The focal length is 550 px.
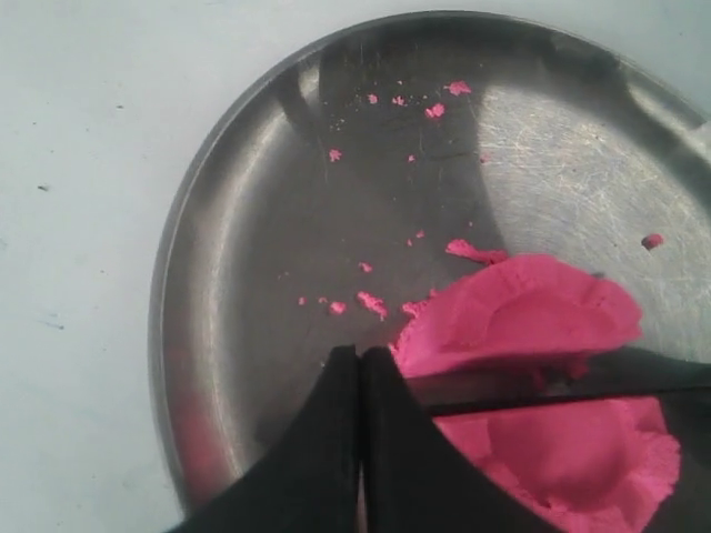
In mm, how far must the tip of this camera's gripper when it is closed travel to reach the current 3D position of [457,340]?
40

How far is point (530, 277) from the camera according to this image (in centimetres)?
16.0

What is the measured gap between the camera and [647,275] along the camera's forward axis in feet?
0.72

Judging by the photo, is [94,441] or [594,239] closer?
[94,441]

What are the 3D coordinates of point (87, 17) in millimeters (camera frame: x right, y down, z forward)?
(-102, -86, 211)

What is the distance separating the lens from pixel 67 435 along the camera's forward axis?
0.15 metres

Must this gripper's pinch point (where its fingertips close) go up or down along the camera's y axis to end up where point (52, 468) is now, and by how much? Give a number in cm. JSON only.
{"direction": "down", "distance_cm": 2.9}

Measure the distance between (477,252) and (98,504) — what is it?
0.475 ft

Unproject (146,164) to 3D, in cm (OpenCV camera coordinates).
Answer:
(-7.2, -2.7, 19.1)

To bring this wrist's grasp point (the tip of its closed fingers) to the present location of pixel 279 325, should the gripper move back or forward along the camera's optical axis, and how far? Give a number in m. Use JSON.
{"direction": "forward", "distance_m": 0.057}

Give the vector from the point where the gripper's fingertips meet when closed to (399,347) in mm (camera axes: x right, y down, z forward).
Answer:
(13, 2, 56)

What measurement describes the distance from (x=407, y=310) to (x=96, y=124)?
4.98 inches

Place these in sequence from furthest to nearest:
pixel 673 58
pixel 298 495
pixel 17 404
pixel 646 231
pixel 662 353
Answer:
1. pixel 673 58
2. pixel 646 231
3. pixel 662 353
4. pixel 17 404
5. pixel 298 495

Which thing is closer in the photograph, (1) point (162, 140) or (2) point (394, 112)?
(1) point (162, 140)

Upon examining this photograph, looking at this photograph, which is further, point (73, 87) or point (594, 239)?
point (594, 239)

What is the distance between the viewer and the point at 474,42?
0.792ft

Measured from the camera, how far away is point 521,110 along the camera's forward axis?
243mm

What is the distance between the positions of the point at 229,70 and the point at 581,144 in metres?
0.15

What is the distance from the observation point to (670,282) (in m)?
0.22

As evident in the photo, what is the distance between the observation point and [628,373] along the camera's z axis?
0.20 metres

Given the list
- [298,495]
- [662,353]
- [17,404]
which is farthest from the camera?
[662,353]

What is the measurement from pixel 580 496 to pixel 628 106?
18.1cm

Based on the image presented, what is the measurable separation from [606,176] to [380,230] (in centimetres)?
10.9

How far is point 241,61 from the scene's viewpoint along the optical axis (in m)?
0.22

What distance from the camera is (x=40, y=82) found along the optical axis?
0.20 m

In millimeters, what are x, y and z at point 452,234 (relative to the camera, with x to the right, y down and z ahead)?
(37, -3, 207)

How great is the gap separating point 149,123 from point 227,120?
3.1 cm
